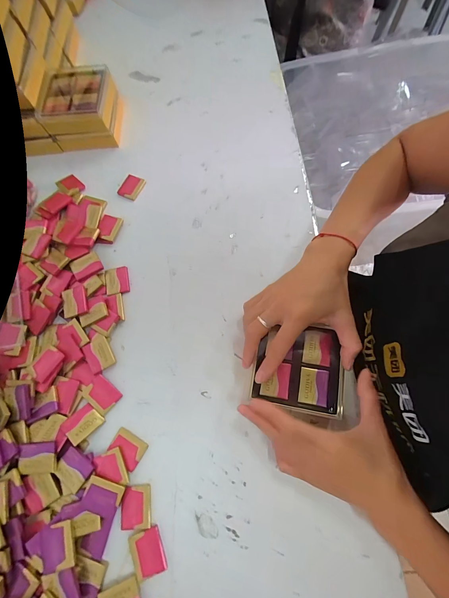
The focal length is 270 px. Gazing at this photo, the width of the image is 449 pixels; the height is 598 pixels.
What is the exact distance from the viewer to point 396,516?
0.24 meters

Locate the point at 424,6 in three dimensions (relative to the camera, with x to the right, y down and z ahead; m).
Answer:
(1.095, -1.601, 1.456)

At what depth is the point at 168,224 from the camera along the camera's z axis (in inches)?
16.17

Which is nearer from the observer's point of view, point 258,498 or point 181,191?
point 258,498

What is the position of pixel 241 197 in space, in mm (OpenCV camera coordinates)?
(26, -154, 407)

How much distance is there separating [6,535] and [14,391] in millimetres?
141

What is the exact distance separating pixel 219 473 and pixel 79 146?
544mm

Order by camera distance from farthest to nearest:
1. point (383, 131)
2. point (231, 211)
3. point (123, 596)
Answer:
1. point (383, 131)
2. point (231, 211)
3. point (123, 596)

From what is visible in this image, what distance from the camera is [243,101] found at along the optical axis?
1.525ft

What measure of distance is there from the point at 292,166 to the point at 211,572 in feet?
1.72

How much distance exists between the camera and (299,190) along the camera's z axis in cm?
40.5

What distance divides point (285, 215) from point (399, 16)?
1979mm

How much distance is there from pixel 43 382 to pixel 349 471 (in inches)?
13.74

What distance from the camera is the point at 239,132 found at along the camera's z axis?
444 millimetres

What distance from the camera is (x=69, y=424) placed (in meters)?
0.31

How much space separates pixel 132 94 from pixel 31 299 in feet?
1.35

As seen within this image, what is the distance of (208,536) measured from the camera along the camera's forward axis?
28.2cm

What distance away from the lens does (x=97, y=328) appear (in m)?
0.35

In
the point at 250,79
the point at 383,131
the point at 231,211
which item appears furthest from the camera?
the point at 383,131

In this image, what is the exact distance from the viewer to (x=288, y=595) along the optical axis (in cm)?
26.4

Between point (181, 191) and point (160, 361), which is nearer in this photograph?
point (160, 361)

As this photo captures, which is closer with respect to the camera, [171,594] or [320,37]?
[171,594]

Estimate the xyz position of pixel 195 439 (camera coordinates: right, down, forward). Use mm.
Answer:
(-34, 164, 311)
